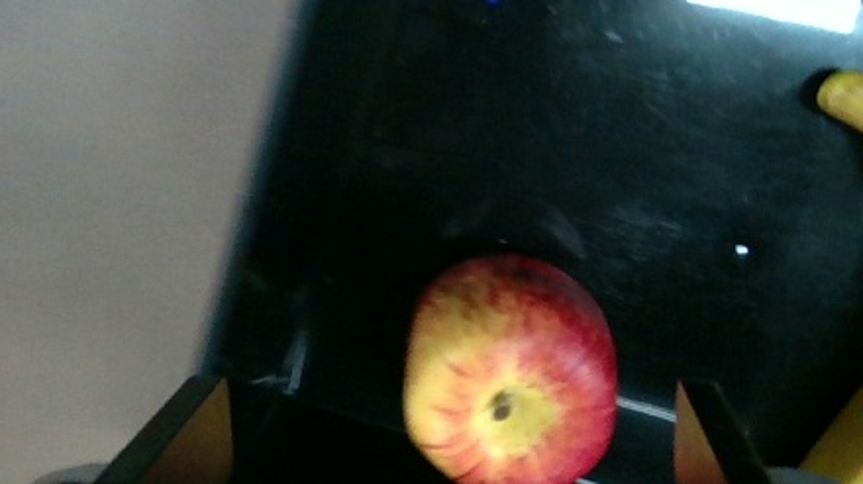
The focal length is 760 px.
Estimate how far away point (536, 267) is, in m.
0.258
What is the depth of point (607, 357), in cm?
23.1
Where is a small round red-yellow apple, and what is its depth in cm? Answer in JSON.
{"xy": [510, 375], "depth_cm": 22.3}
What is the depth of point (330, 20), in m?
0.192
